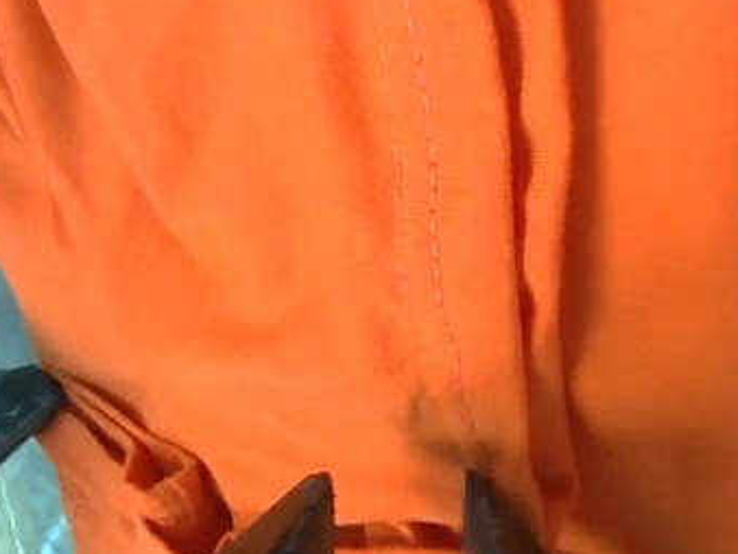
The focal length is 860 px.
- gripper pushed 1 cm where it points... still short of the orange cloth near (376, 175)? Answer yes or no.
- Yes.
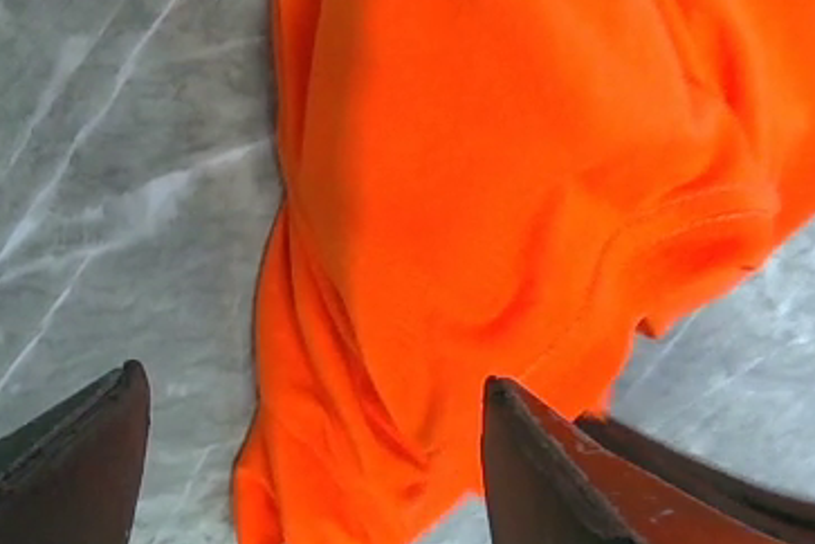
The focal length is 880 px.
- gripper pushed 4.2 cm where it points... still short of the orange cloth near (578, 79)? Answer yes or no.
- Yes.
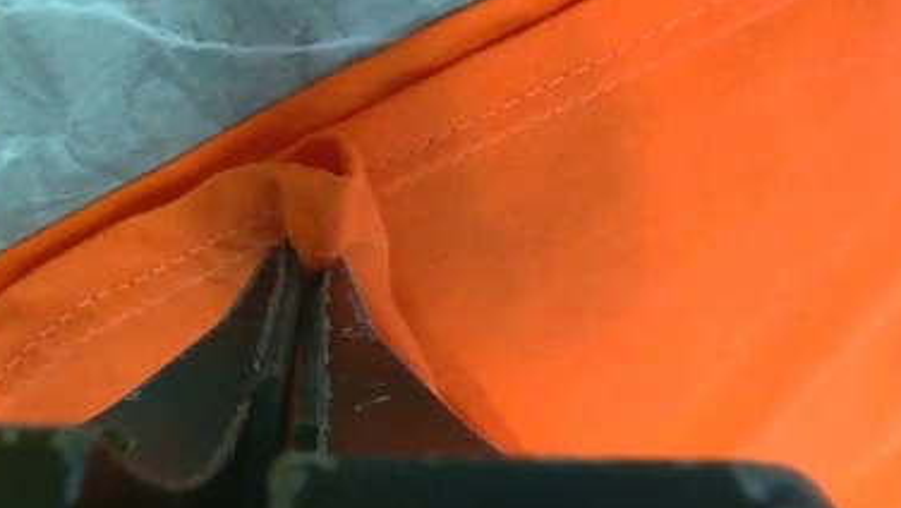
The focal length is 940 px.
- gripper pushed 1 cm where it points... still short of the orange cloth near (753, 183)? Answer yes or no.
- Yes.
